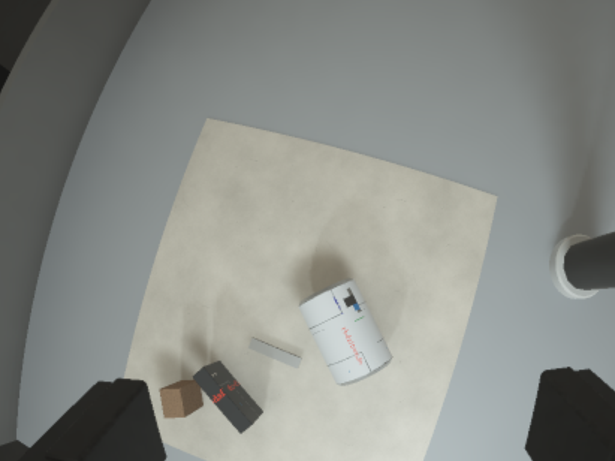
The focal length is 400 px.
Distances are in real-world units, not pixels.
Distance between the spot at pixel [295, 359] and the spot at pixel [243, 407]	0.091 m
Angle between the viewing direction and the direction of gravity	13 degrees
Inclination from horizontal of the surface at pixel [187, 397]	88 degrees
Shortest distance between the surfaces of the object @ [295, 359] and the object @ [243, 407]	0.043 m
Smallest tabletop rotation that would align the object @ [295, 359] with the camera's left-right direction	22 degrees
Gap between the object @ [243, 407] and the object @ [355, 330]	0.107 m
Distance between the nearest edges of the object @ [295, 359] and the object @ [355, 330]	0.035 m
